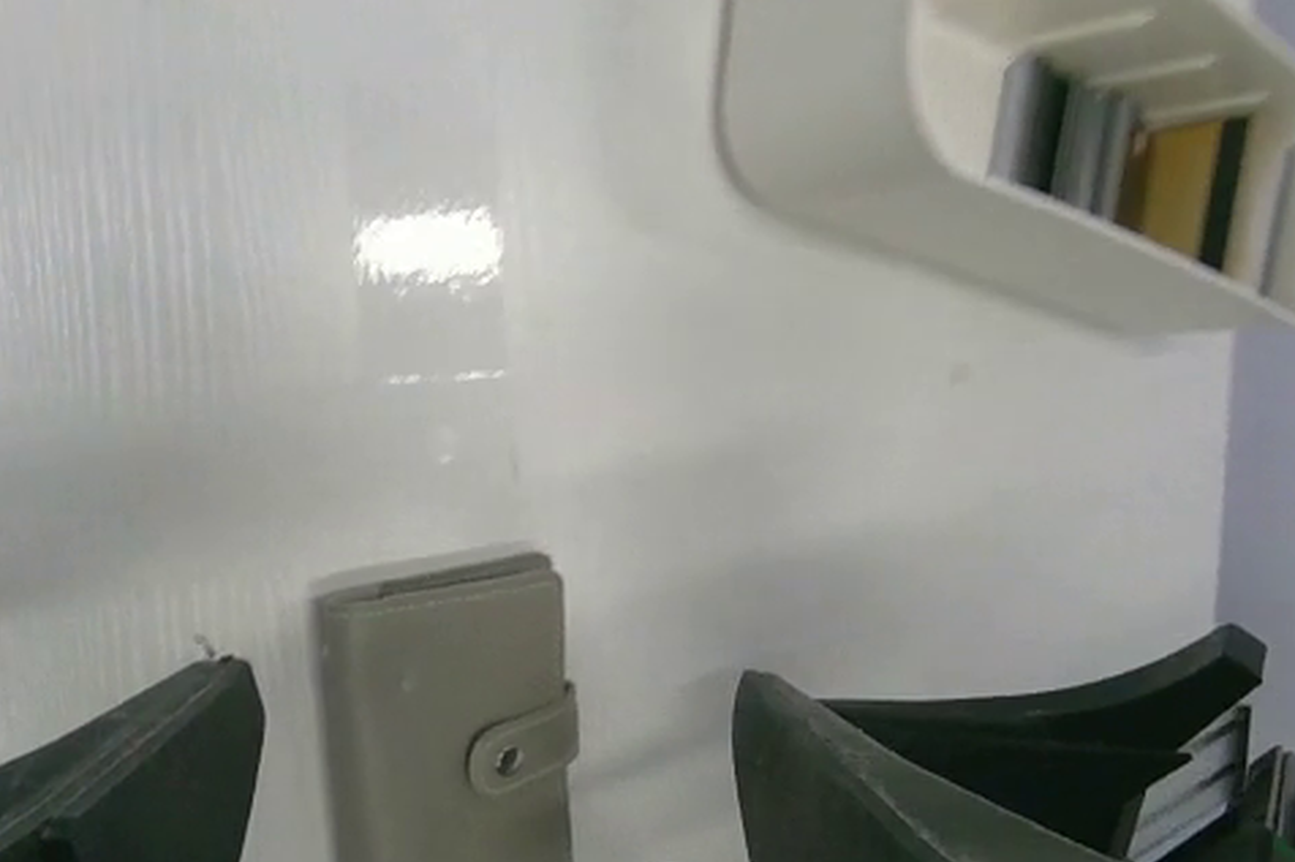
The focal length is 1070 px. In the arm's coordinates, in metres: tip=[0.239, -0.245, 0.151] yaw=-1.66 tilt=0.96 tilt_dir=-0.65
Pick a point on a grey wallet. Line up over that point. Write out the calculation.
Grey wallet: at (444, 686)
Spot straight below the gripper: (171, 574)
Gap right in the picture ≈ 0.071 m
Gap up in the picture ≈ -0.036 m
Picture right, in the arm's axes = (cos(yaw), sin(yaw)) = (cos(-1.66), sin(-1.66)) = (-0.089, -0.996)
Picture up, in the arm's axes = (-sin(yaw), cos(yaw)) = (0.996, -0.089)
Move = gap right × picture right + gap up × picture up = 0.071 × (-0.089, -0.996) + (-0.036) × (0.996, -0.089) = (-0.042, -0.068) m
New position = tip + move = (0.239, -0.245) + (-0.042, -0.068) = (0.197, -0.313) m
Distance to move = √((-0.042)² + (-0.068)²) = 0.080 m
Lined up before moving (within 0.02 m)? 0.080 ≥ 0.02, so no
